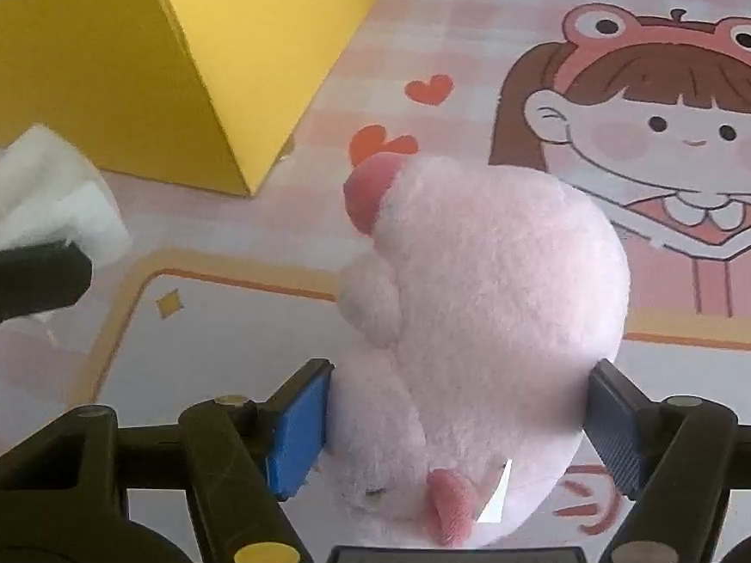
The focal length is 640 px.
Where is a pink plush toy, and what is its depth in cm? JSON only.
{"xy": [487, 300], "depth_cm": 12.9}
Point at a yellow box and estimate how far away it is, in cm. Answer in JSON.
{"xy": [186, 79], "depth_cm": 23.5}
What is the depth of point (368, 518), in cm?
12.4
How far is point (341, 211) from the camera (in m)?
0.287
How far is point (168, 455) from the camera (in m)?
0.083
